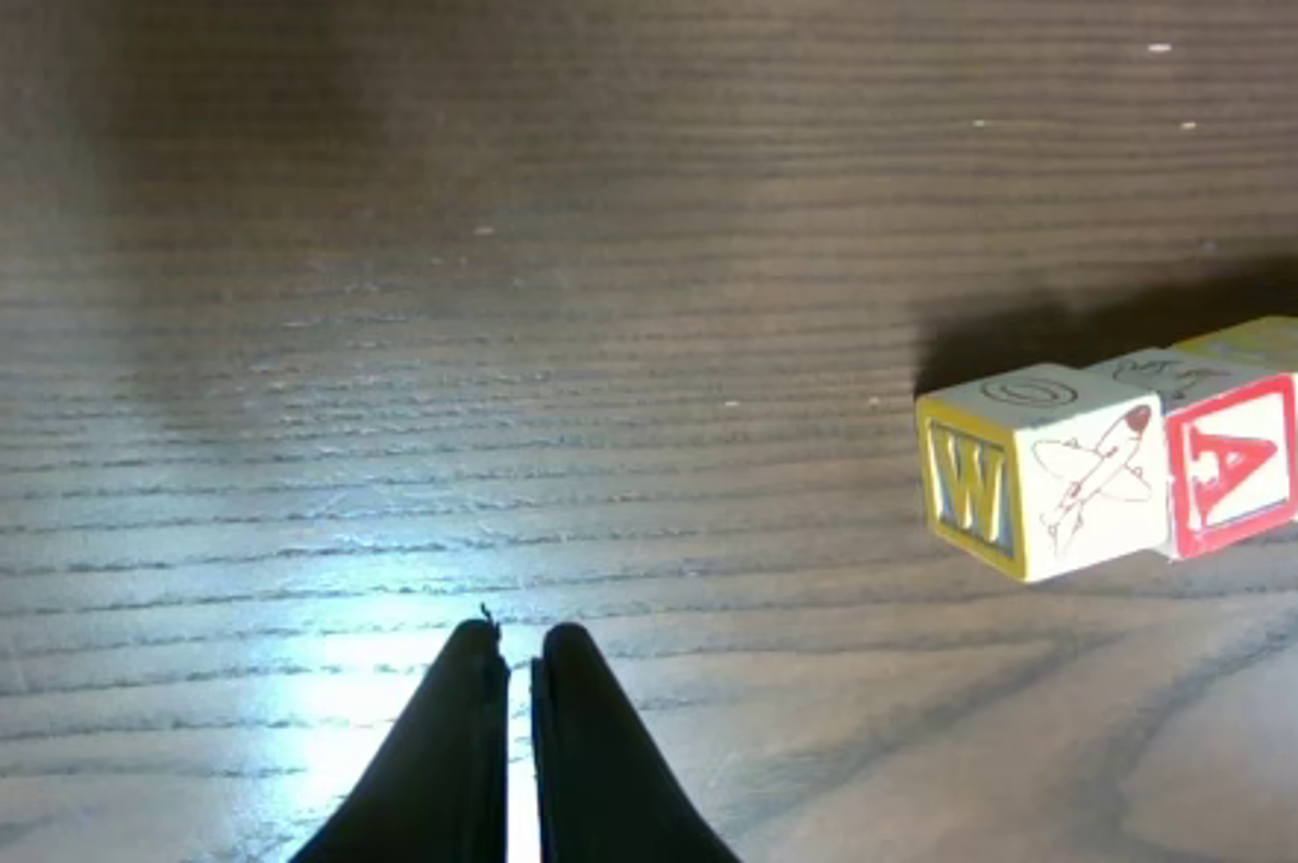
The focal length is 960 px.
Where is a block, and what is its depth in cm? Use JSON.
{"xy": [1038, 435], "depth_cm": 16.8}
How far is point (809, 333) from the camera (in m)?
0.186
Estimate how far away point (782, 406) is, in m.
0.187
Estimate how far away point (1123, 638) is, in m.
0.215
